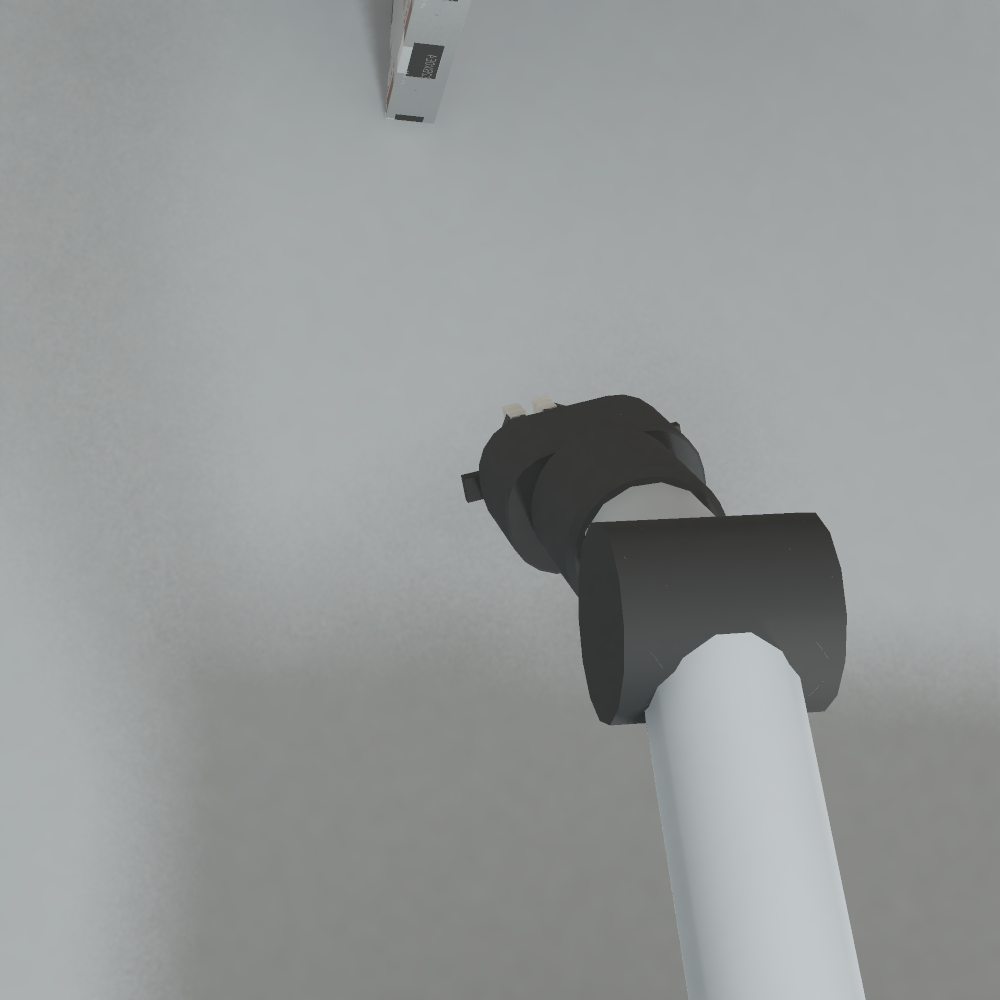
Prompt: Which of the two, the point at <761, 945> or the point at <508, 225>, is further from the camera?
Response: The point at <508, 225> sits farther back.

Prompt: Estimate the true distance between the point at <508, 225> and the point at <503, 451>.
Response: About 138 cm apart.

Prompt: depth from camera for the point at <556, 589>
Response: Depth: 211 cm.

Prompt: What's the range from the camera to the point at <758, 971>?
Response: About 61 cm from the camera.

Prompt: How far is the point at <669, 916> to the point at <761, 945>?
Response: ~146 cm

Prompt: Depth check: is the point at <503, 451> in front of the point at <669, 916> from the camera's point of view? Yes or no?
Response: Yes.

